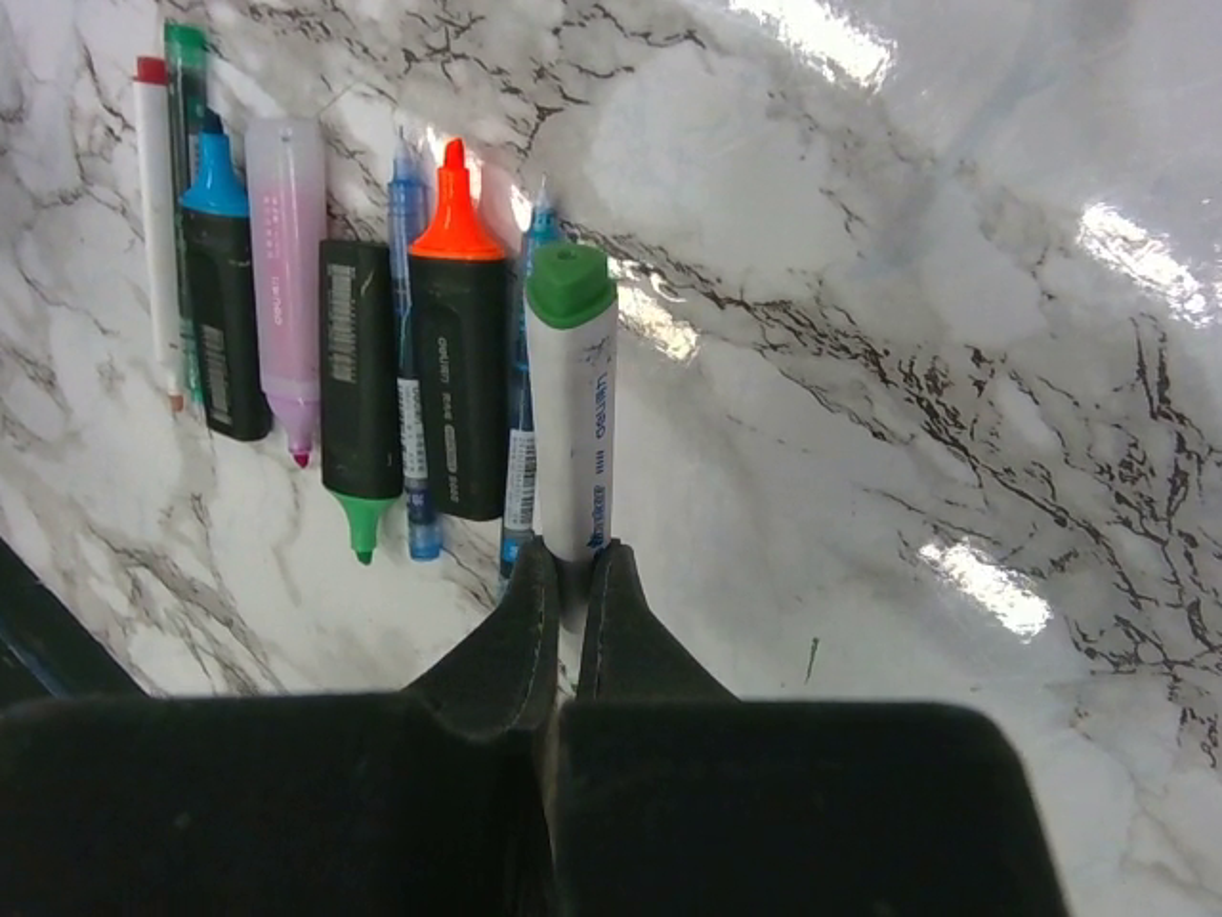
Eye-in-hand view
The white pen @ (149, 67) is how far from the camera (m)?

0.216 meters

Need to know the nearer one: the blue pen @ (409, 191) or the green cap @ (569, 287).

the green cap

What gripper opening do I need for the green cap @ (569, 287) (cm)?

1.2 centimeters

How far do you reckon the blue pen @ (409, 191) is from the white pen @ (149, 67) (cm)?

9.5 centimeters

